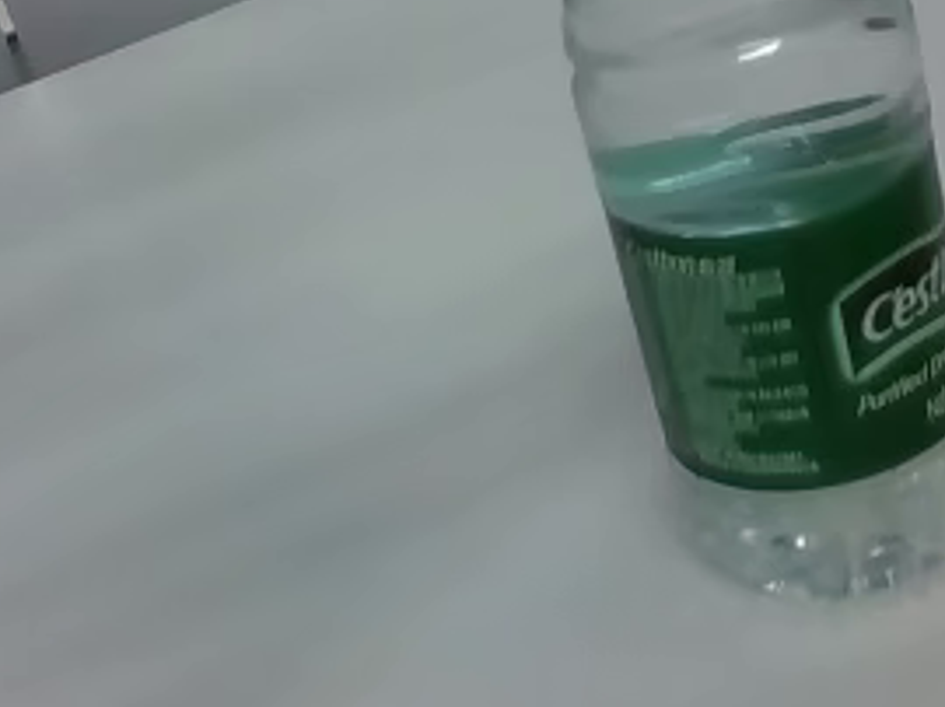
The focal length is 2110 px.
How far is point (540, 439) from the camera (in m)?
0.47
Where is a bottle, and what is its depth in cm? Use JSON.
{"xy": [740, 19], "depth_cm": 34.1}
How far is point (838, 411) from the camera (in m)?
0.37
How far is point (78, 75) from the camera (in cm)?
76.1
